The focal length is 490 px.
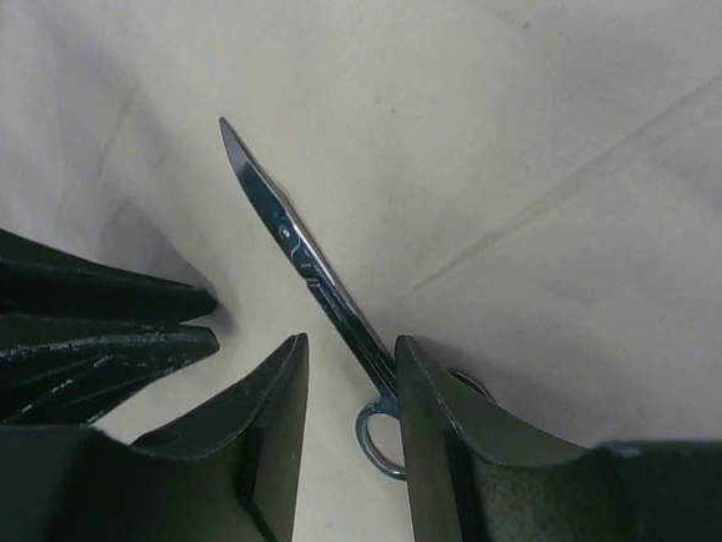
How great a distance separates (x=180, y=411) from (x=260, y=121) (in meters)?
0.14

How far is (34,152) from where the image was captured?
0.25 meters

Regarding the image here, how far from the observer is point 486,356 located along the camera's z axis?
0.13m

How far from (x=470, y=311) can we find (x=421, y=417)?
48mm

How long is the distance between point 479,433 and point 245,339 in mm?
131

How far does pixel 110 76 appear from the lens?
0.20 meters

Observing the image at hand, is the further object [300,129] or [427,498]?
[300,129]

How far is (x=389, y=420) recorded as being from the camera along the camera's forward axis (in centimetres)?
15.9

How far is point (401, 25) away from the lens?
12.6 centimetres

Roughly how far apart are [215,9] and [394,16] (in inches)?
2.63

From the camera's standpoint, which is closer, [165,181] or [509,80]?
[509,80]

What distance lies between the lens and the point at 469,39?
11.7 centimetres

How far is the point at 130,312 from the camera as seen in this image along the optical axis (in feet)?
0.58

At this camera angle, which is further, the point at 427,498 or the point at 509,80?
the point at 509,80

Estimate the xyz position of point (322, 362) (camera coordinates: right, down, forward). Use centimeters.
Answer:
(-1.3, 3.2, 17.0)

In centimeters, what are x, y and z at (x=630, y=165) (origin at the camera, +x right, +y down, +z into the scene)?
(5.7, -2.2, 10.5)

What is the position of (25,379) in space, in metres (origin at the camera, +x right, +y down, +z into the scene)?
(-0.105, 0.034, 0.150)

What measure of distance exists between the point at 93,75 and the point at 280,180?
10.9cm

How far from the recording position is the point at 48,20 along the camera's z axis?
21.3 cm

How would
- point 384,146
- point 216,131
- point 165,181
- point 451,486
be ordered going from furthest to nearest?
point 165,181, point 216,131, point 384,146, point 451,486

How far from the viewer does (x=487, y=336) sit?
13.3 centimetres

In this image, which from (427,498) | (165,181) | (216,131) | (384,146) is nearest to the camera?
(427,498)

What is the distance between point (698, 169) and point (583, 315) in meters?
0.04
